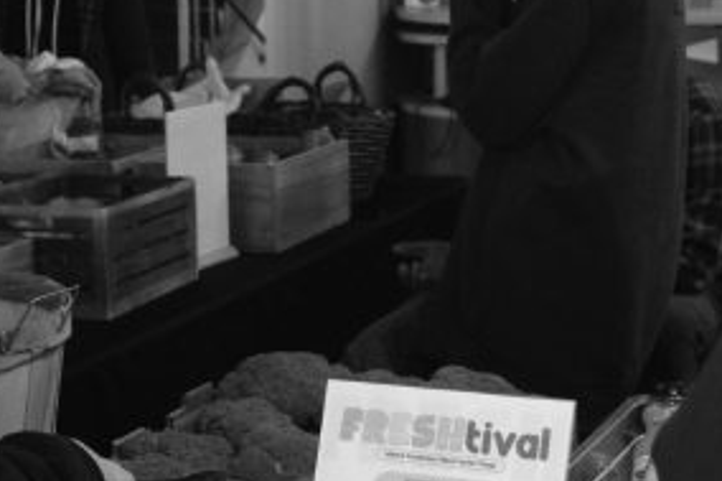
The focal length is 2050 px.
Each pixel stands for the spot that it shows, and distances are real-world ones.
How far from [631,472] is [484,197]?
3.69ft

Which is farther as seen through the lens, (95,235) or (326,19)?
(326,19)

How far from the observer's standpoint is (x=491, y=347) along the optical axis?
3.23 metres

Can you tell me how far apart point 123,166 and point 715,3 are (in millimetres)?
3961

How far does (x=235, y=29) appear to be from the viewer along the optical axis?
1225 cm

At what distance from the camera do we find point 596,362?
3.19 meters

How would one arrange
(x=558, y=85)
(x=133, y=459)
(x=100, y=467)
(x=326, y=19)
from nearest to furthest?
(x=100, y=467) < (x=133, y=459) < (x=558, y=85) < (x=326, y=19)

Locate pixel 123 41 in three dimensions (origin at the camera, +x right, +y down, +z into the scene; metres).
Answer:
(-0.64, -0.53, 5.51)

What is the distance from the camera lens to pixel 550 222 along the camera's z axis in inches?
123

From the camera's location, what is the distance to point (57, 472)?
158 centimetres

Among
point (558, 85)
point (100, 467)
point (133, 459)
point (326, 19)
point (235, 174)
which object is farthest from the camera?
point (326, 19)

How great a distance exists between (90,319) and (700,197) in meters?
1.20

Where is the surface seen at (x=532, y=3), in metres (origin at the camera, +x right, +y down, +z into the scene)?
(0.25, -0.34, 2.98)

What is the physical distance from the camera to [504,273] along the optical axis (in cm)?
317

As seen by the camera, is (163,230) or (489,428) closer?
(489,428)

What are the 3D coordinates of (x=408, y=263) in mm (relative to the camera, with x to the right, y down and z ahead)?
(91, 44, 4008)

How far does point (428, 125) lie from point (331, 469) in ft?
17.9

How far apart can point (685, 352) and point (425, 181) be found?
4.28 ft

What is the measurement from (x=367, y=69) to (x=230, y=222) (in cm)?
310

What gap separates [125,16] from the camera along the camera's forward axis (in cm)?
548

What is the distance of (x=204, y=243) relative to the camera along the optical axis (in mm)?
3750

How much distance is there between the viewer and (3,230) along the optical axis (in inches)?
130

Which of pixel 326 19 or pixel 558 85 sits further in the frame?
pixel 326 19
